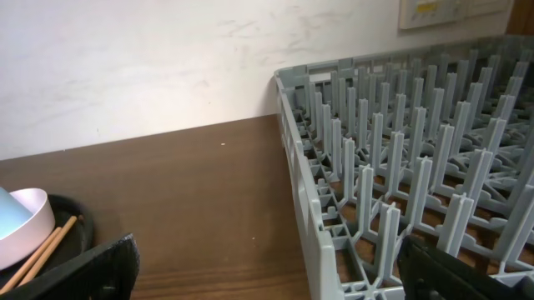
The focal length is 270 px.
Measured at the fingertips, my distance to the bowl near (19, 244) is 369 millimeters.
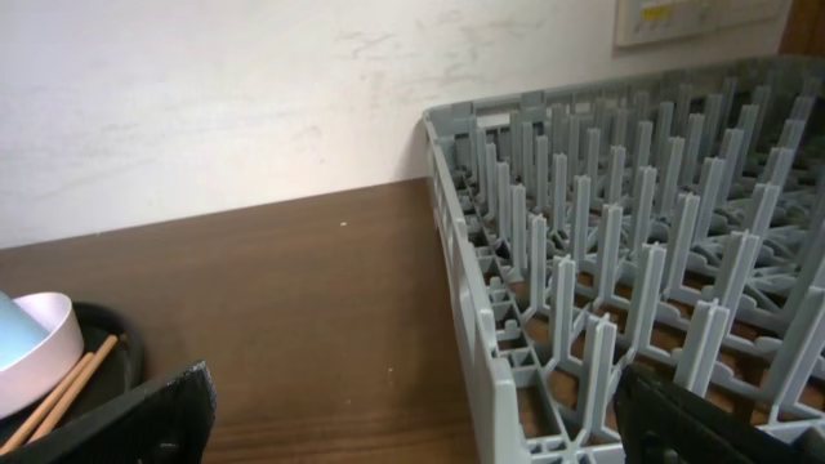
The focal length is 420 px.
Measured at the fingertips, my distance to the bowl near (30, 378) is 369 millimeters.
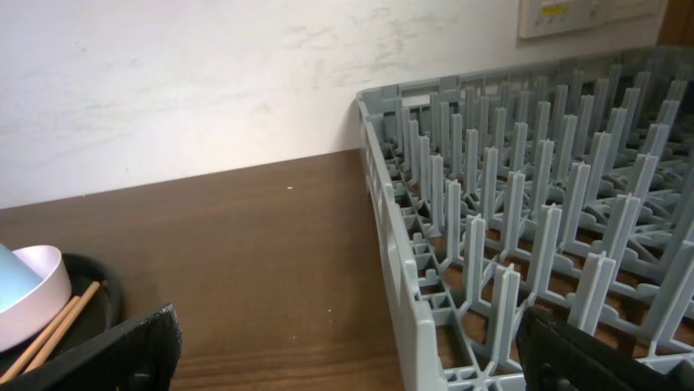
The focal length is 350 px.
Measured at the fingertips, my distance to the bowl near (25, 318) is 369 millimeters.
